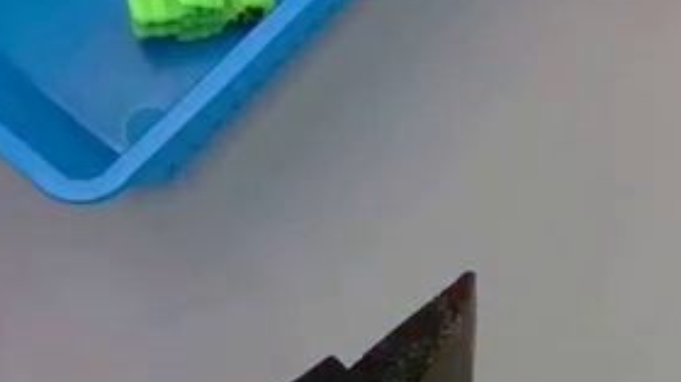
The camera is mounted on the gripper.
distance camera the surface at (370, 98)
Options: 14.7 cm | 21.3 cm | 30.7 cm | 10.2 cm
21.3 cm
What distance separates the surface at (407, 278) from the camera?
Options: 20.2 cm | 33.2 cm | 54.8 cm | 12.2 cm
20.2 cm
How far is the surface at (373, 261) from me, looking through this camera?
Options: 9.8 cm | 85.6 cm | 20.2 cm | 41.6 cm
20.2 cm
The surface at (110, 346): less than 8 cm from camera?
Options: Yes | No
No
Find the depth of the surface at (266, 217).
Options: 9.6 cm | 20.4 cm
20.4 cm
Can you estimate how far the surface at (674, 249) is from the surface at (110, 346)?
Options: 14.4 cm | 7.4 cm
14.4 cm
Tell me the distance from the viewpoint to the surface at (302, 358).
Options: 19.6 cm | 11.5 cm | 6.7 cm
19.6 cm
